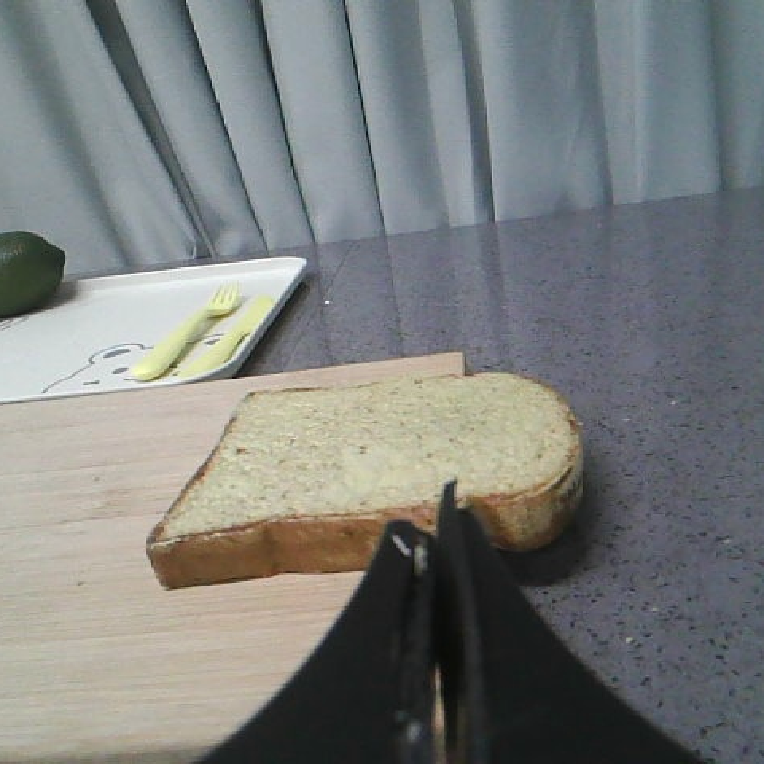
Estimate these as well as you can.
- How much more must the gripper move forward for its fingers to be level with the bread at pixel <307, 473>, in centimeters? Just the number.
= 15.0
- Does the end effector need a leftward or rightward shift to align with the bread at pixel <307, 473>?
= left
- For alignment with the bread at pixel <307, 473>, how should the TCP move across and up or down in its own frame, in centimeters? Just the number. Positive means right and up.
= (-4.4, -6.4)
